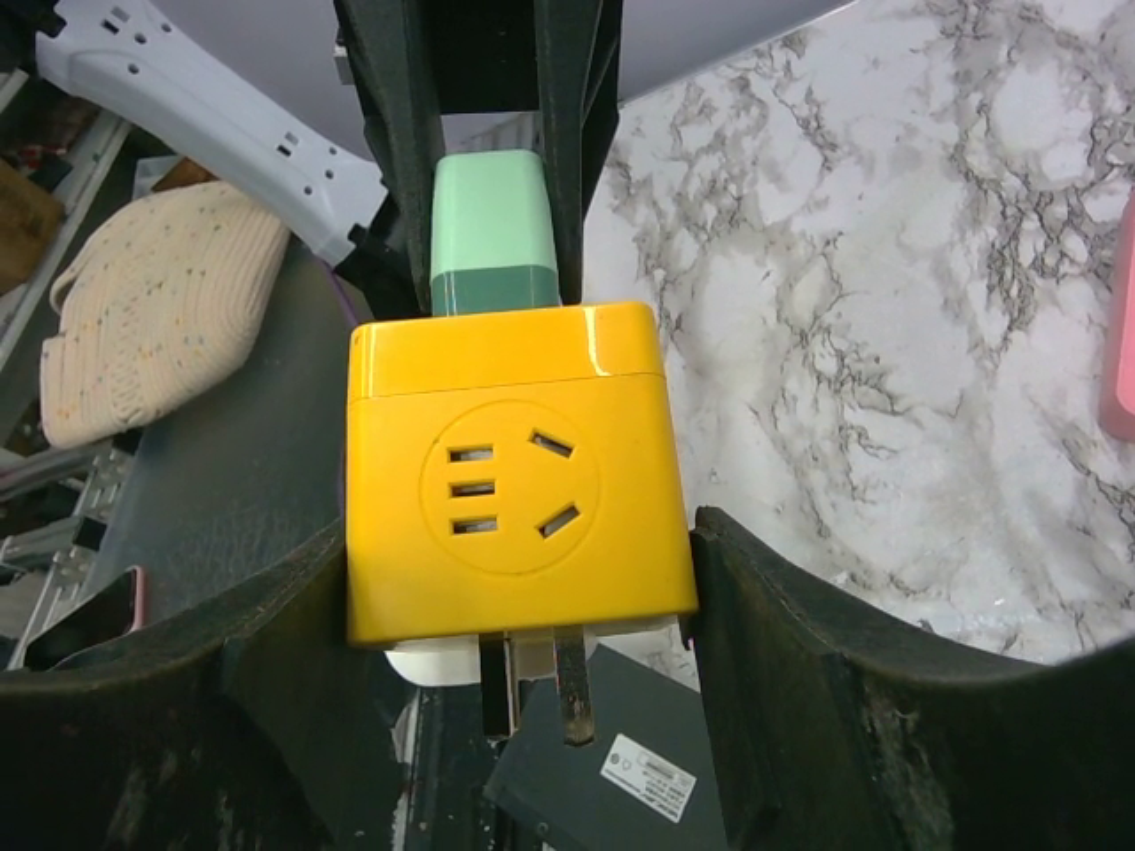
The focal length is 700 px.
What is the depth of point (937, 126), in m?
0.475
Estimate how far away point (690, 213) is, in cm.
54.7
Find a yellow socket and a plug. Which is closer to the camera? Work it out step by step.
Yellow socket: at (515, 470), depth ≈ 11.8 cm
Plug: at (490, 231), depth ≈ 14.5 cm
Comparison: 11.8 < 14.5
Closer: yellow socket
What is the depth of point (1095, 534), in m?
0.318
